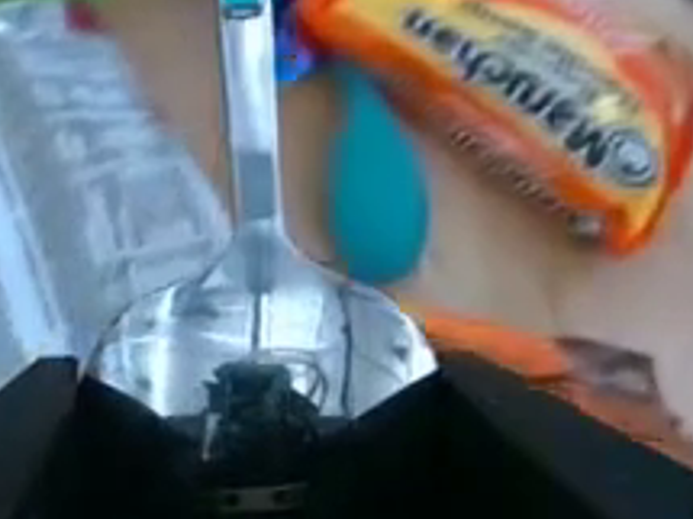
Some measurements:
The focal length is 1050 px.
1. depth of the orange noodle pack at x=501, y=53
1: 22.2 centimeters
2: 35.2 centimeters
3: 55.7 centimeters
2: 35.2 centimeters
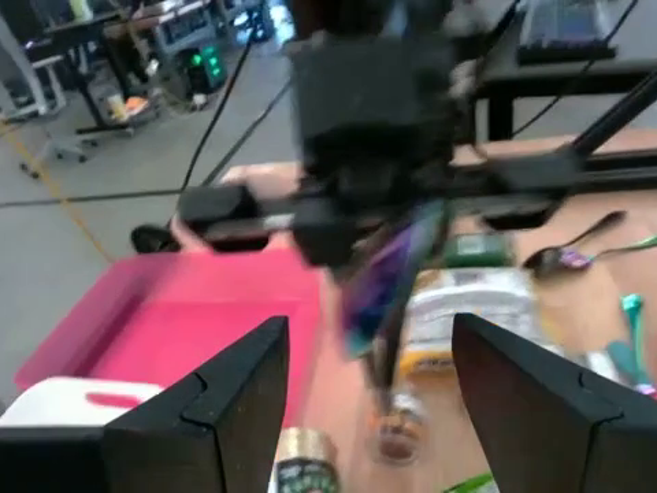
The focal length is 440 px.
2. depth of the surface at x=426, y=303
1: 69.0 centimeters
2: 117.6 centimeters
3: 200.4 centimeters
4: 40.5 centimeters
4: 40.5 centimeters
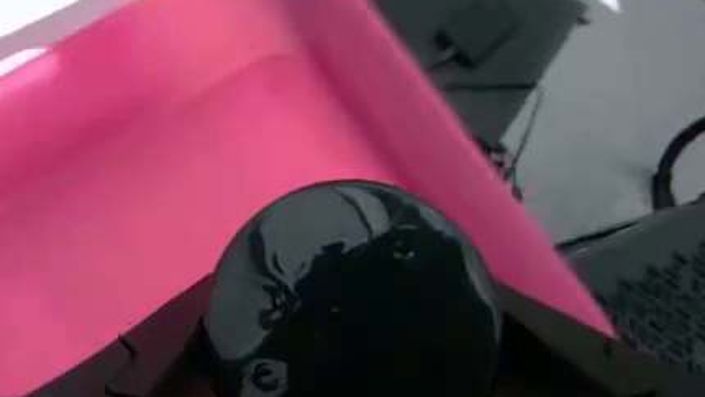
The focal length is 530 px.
3. depth of the round black lid at x=350, y=335
1: 7.6 centimeters
2: 14.5 centimeters
1: 7.6 centimeters
